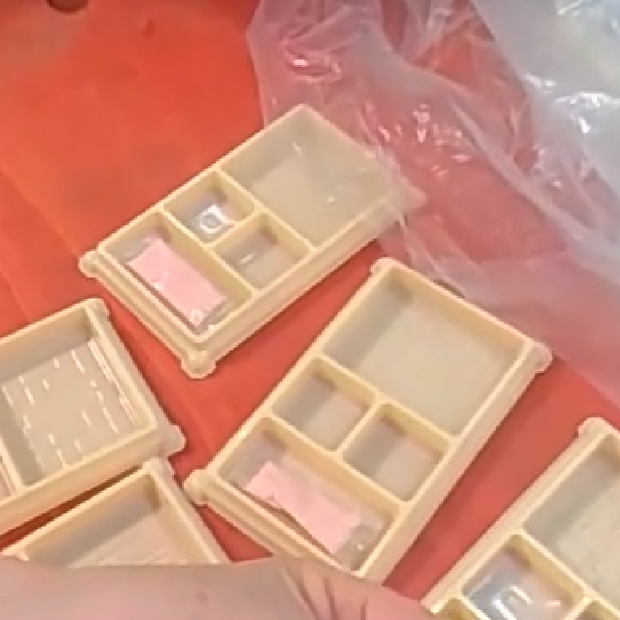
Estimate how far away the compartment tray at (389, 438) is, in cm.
38.3
